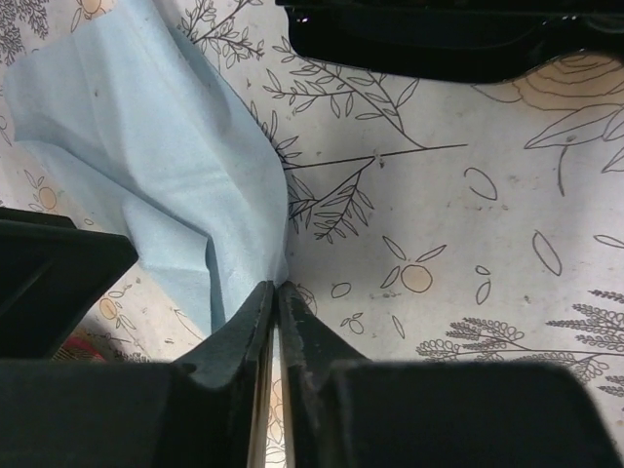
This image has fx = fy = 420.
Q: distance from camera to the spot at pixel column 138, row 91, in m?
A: 0.150 m.
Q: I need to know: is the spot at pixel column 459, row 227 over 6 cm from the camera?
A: Yes.
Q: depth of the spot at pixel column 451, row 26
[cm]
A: 10.1 cm.
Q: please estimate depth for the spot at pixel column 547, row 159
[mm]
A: 108 mm.
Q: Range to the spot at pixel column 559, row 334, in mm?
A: 120 mm.
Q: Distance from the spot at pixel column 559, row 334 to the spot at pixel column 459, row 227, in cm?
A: 3.9 cm.
